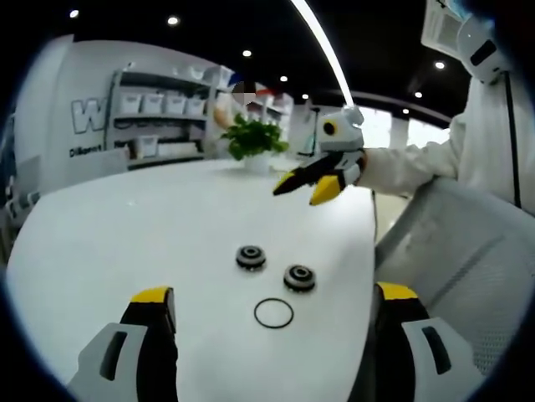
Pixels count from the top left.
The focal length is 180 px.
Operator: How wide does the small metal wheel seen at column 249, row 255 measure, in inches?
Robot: 1.6 in
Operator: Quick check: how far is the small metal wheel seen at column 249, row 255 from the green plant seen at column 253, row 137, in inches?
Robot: 27.9 in
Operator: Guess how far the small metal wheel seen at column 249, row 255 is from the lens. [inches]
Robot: 9.3 in
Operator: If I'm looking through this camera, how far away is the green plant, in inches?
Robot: 32.4 in
